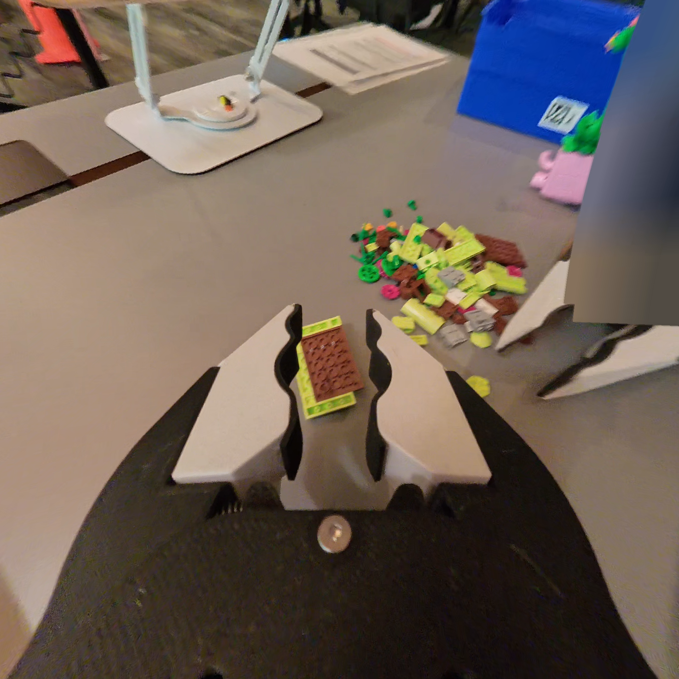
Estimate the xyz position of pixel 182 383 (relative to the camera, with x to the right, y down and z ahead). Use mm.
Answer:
(-104, 29, 188)

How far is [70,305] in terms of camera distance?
0.21 meters

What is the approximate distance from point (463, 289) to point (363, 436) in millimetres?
145

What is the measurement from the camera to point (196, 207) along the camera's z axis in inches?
10.81

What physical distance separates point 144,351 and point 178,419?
0.15m

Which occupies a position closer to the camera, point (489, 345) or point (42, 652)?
point (42, 652)

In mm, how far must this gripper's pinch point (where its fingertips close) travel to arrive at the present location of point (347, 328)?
69

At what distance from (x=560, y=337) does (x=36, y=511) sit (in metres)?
0.36

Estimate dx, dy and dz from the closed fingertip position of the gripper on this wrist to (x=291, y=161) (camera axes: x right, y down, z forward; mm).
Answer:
(-55, -190, 175)

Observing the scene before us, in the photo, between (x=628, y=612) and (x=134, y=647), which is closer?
(x=134, y=647)

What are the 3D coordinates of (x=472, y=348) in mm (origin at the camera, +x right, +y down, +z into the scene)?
(103, 7, 221)

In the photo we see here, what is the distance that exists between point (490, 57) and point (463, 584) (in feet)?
1.77

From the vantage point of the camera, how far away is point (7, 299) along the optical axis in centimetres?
20.8

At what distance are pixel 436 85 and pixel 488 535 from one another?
0.64 metres

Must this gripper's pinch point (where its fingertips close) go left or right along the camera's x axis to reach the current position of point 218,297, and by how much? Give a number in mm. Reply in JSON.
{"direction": "left", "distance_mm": 96}

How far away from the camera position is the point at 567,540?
53 millimetres

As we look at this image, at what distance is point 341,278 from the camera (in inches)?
9.68

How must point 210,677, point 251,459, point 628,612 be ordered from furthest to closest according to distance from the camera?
point 628,612
point 251,459
point 210,677

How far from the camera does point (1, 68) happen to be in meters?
1.87

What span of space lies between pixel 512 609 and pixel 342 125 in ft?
1.54

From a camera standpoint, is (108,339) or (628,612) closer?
(628,612)

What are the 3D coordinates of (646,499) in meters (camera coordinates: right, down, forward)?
(0.188, 0.098, 0.175)

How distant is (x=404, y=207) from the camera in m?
0.30

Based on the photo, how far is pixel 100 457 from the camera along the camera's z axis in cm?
16.3

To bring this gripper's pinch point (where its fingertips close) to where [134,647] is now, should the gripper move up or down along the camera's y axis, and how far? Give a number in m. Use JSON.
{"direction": "down", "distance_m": 0.056}

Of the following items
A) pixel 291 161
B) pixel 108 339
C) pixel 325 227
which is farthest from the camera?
pixel 291 161

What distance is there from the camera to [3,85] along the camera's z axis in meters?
1.75
